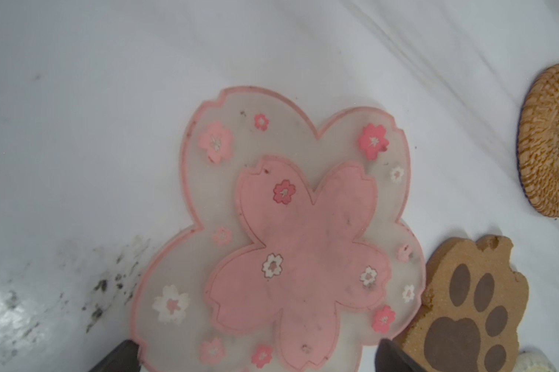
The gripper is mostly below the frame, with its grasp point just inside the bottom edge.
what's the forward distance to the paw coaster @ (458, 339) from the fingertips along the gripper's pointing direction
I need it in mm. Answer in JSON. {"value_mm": 46}
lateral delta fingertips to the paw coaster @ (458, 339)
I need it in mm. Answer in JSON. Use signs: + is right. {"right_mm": 131}
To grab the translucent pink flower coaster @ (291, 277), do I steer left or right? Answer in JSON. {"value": "right"}
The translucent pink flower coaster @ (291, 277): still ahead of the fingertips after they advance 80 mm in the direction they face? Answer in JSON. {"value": false}
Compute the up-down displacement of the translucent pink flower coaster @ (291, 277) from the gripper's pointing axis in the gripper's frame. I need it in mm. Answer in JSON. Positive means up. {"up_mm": 9}
